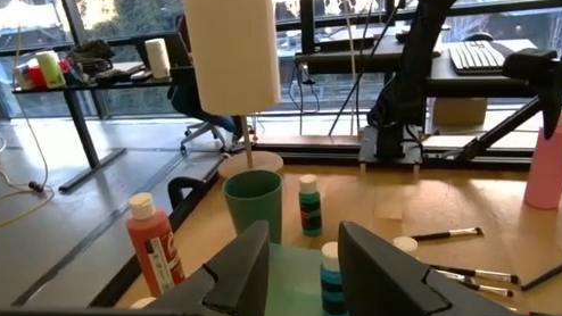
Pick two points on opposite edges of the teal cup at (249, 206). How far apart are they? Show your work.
Actual span ≈ 7.4 cm
Edges: (228, 206), (281, 206)
Span in the image = 281 - 228 = 53 px
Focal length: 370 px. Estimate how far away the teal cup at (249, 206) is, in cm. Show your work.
Distance = focal length × actual span / span in the image = 370 × 7.4 / 53 = 51.7 cm
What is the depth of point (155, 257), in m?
0.45
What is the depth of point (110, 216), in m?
2.39
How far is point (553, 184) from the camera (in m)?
0.58
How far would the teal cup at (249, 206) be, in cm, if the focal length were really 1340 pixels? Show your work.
Distance = focal length × actual span / span in the image = 1340 × 7.4 / 53 = 187.1 cm
